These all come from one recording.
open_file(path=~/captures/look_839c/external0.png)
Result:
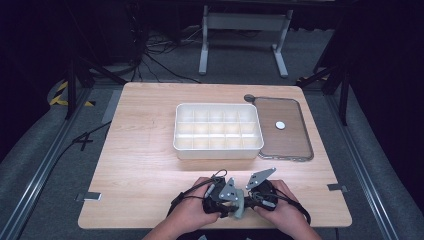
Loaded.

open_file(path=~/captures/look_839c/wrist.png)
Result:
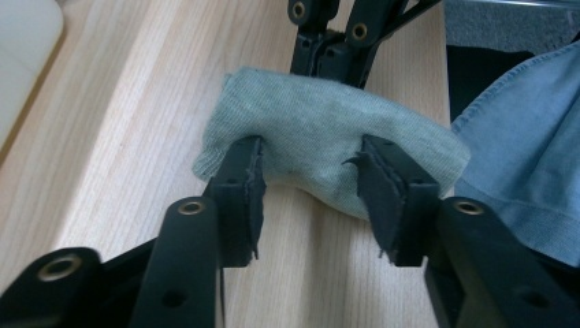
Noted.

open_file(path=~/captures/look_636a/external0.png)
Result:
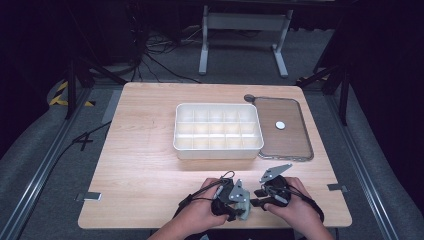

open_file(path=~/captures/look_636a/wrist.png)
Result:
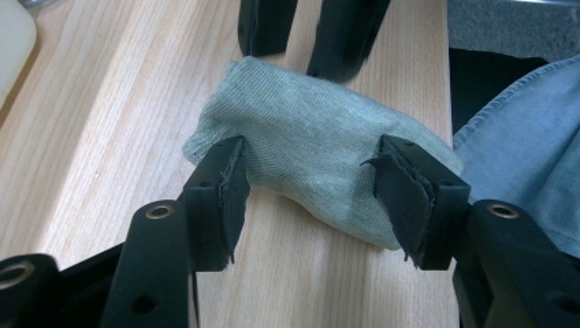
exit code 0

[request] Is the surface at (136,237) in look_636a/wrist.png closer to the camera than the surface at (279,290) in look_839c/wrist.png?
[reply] Yes
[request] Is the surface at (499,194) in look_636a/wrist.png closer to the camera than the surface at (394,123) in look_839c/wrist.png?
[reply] No
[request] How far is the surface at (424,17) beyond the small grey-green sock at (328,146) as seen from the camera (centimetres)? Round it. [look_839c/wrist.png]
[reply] Around 7 centimetres
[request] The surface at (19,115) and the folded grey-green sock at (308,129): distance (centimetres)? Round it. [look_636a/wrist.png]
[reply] Around 15 centimetres
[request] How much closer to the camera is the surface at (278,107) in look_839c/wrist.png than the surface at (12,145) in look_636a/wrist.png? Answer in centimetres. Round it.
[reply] 6 centimetres
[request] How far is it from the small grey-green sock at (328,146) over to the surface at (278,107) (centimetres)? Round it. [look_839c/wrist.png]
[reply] Around 2 centimetres
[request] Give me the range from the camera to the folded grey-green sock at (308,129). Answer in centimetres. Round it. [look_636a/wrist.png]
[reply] Around 9 centimetres
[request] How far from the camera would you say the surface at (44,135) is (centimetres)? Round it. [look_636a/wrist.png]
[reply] Around 14 centimetres
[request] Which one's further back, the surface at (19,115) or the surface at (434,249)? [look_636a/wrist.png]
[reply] The surface at (19,115)
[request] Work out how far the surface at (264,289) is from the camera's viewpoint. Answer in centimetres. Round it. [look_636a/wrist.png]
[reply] Around 12 centimetres
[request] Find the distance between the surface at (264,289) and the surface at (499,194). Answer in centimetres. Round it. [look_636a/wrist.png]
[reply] Around 20 centimetres
